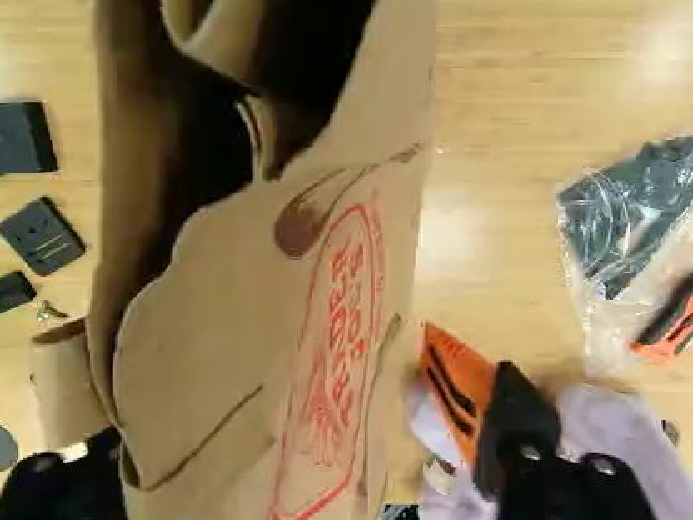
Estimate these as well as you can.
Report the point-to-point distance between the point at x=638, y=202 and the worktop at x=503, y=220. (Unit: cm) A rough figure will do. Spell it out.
Thirteen centimetres
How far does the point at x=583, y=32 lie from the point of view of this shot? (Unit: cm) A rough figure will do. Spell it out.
Thirty-four centimetres
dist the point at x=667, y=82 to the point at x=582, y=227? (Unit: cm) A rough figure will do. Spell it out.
Fourteen centimetres
